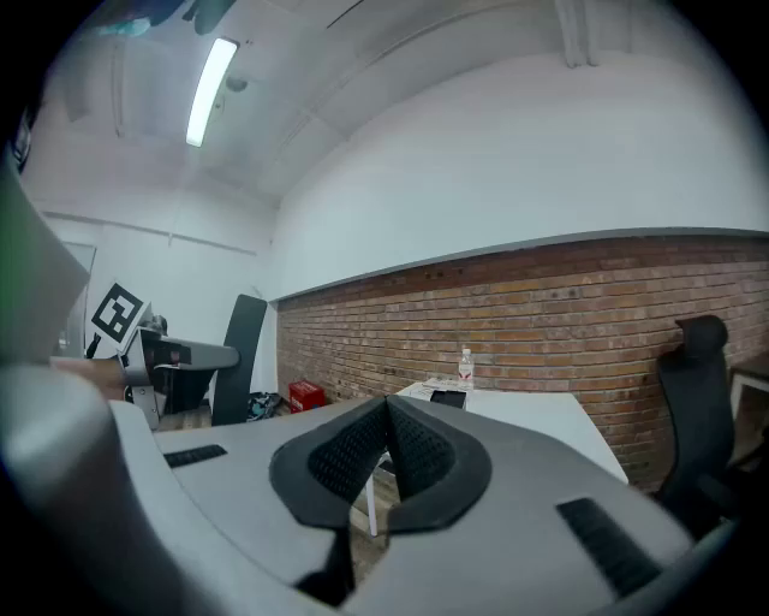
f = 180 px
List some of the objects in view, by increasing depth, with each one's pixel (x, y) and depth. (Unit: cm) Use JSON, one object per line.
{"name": "clear plastic bottle", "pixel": [466, 365], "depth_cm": 71.1}
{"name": "red box", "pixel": [304, 396], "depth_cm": 134.6}

